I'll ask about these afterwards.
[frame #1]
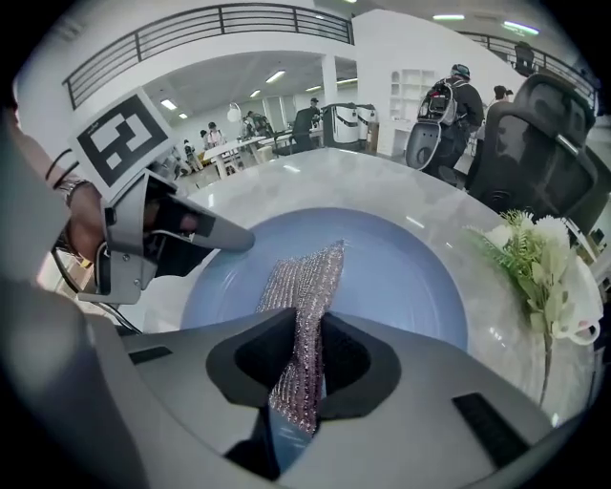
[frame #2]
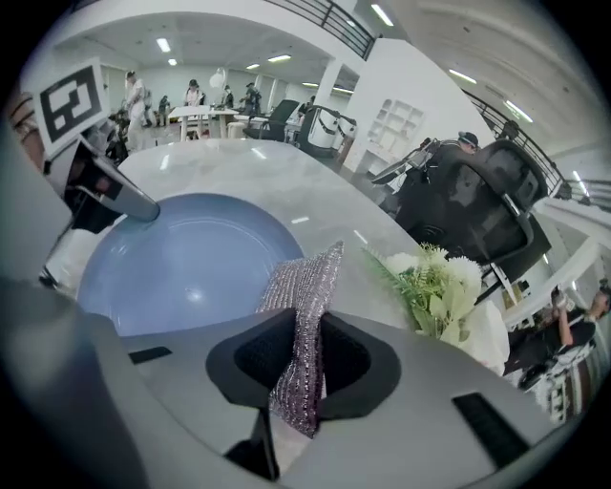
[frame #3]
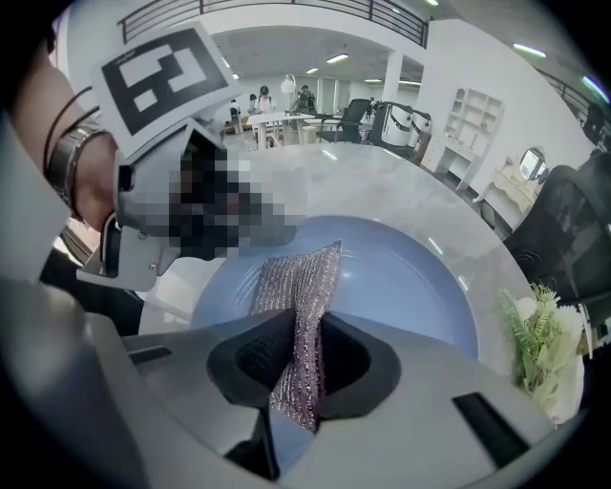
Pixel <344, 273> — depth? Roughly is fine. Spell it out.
six inches

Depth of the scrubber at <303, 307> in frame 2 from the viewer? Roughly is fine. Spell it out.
four inches

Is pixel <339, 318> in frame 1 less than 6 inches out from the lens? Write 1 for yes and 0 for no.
1

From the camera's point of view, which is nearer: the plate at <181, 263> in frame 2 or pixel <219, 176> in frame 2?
the plate at <181, 263> in frame 2

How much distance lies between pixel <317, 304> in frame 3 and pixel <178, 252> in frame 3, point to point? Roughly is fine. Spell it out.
four inches

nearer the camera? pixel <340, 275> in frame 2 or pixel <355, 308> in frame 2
pixel <355, 308> in frame 2

